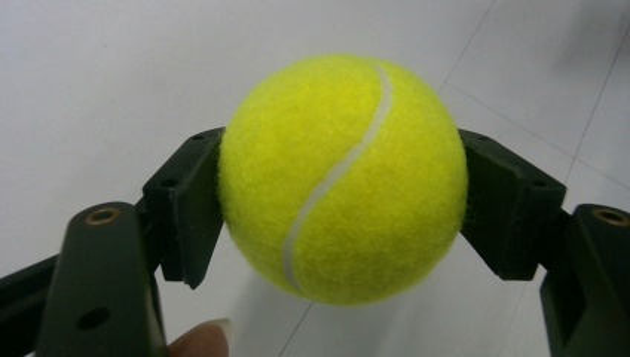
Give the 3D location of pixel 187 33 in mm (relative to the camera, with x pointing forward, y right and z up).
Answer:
(205, -81, 93)

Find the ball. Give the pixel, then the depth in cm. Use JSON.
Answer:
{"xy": [342, 179], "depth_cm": 7.3}

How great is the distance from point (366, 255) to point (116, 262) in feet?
0.172

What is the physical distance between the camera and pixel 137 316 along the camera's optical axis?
1.98 inches

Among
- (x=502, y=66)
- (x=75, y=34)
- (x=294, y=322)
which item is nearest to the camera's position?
(x=294, y=322)

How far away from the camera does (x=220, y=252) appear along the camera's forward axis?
0.164 meters

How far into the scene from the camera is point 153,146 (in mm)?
178

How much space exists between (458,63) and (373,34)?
61 mm

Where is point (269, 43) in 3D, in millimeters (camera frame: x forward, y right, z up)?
(208, -29, 87)

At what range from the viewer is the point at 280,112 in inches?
3.12

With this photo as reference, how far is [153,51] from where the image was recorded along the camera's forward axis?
0.650ft

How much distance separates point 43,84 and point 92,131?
44 millimetres

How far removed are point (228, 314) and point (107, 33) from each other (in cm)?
18.4

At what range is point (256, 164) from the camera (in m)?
0.079

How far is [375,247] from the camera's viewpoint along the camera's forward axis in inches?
3.00

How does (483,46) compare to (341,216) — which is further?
(483,46)

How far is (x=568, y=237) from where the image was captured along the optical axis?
72 millimetres

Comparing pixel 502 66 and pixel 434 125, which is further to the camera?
pixel 502 66
